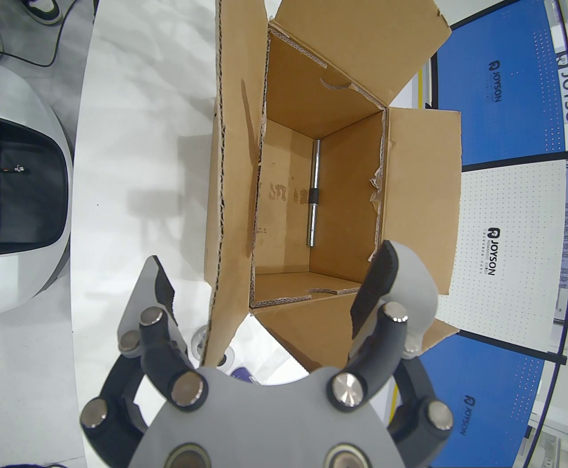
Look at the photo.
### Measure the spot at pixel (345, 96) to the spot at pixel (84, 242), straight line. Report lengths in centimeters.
41.5

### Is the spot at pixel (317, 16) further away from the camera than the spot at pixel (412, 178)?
Nope

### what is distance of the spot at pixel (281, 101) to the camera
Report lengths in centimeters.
33.7

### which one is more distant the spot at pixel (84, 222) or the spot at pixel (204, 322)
spot at pixel (204, 322)

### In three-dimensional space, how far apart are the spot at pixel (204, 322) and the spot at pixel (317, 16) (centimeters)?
44.7

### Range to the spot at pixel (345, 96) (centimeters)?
31.1

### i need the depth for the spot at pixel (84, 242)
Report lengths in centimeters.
26.7

